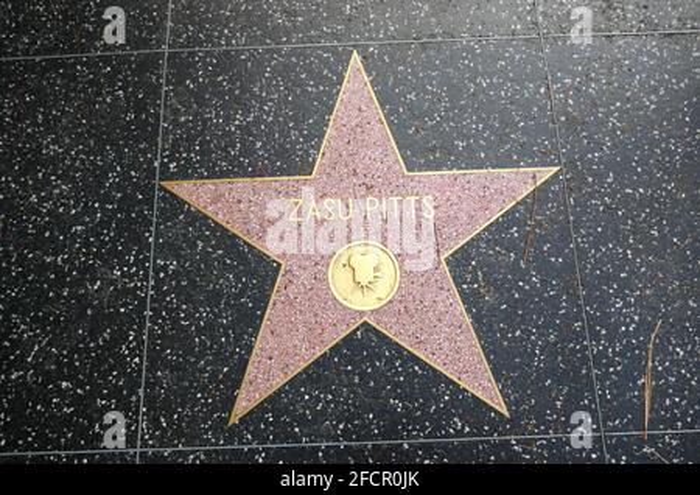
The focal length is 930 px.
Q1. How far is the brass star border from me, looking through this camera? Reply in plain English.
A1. Seen from the camera, the brass star border lies at a depth of 6.7ft.

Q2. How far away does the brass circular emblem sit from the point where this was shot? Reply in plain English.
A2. The distance between the lens and the brass circular emblem is 6.8ft.

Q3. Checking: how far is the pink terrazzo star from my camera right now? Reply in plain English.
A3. The depth at the pink terrazzo star is 6.8ft.

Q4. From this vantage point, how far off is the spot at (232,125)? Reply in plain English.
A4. The spot at (232,125) sits 7.2ft from the camera.

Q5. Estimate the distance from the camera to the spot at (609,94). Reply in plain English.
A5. The distance from the camera to the spot at (609,94) is 7.3ft.

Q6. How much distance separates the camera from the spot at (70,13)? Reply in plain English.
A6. The spot at (70,13) has a depth from the camera of 7.6ft.

